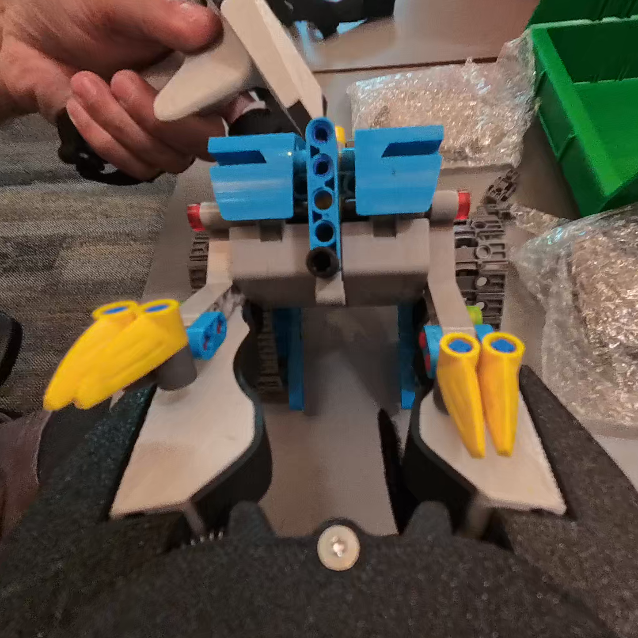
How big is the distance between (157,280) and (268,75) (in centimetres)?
20.4

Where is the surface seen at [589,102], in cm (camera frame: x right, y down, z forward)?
(25.4, -20.1, 31.6)

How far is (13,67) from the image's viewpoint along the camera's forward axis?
192 millimetres

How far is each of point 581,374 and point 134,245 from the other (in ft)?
4.36

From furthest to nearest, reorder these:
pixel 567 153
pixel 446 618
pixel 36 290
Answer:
pixel 36 290, pixel 567 153, pixel 446 618

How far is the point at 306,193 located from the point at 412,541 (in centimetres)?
8.8

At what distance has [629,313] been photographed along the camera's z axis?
18.5cm

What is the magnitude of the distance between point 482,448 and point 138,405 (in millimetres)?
74

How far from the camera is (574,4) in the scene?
0.928ft

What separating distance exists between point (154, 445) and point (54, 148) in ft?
6.33

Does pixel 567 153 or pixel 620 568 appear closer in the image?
pixel 620 568

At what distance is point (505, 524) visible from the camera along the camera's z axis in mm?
56

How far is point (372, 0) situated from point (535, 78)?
0.750 feet

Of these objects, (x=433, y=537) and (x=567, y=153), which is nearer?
(x=433, y=537)

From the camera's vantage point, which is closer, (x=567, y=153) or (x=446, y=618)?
(x=446, y=618)

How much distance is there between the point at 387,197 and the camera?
0.302 ft

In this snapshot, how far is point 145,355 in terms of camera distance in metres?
0.07

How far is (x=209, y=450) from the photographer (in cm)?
7.2

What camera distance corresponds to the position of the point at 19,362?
1.10 metres

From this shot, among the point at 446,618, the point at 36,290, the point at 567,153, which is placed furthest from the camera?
the point at 36,290

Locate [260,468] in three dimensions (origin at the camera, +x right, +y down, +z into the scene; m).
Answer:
(-0.012, 0.031, 0.075)

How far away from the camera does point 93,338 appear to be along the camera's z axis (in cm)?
6.5

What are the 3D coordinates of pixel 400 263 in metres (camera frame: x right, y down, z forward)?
(0.024, -0.015, 0.099)
